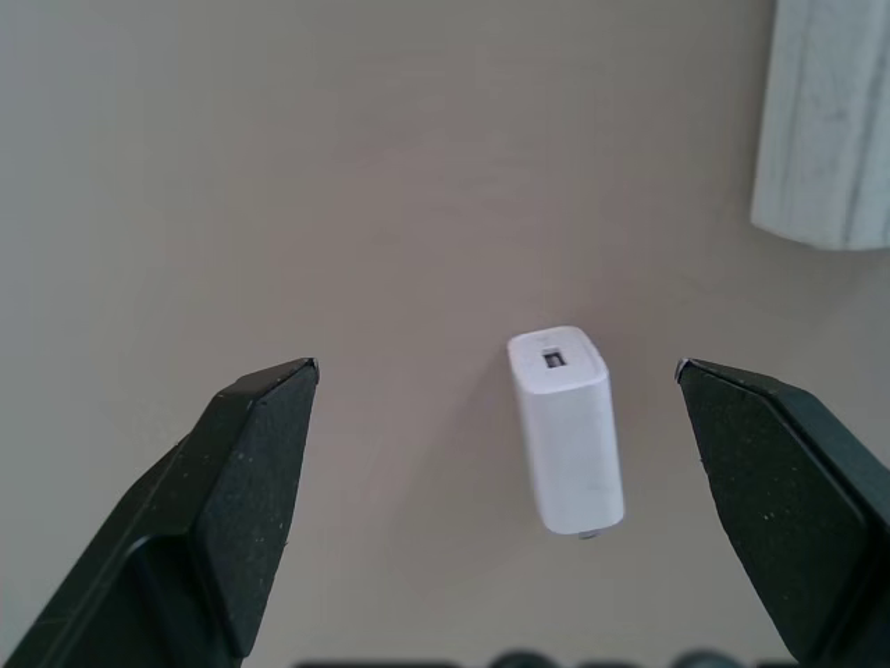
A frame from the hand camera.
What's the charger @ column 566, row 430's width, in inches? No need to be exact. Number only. 1
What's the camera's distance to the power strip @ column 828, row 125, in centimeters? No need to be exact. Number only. 12
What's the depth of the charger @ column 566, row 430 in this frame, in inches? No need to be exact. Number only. 6
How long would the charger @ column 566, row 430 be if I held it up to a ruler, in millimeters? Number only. 58
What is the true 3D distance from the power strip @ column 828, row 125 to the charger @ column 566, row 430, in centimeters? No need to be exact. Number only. 9
